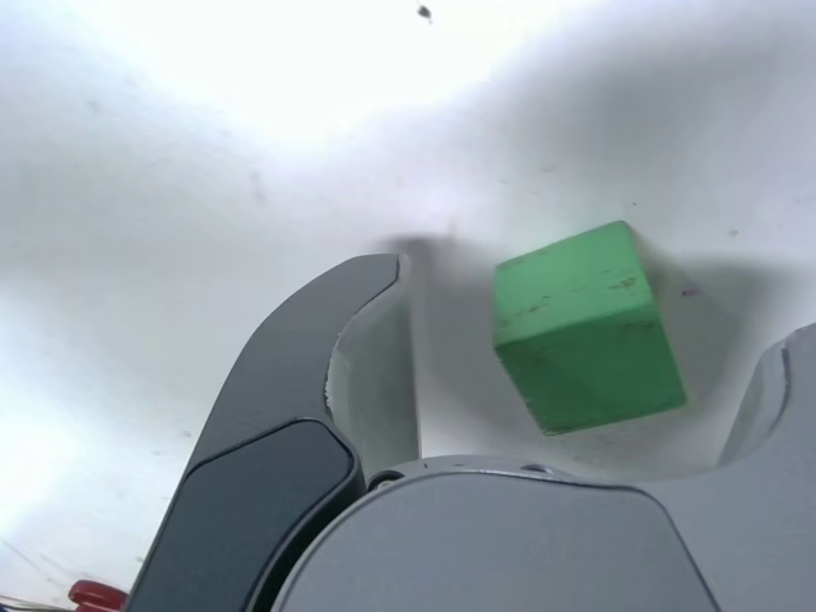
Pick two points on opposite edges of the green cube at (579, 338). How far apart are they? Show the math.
Real span ≈ 5.2 cm
Opposite edges: (547, 247), (610, 422)
Span in the image = √((610 - 547)² + (422 - 247)²) = 186 px
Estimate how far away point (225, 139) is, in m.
0.147
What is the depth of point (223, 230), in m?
0.167
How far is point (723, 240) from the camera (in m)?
0.142
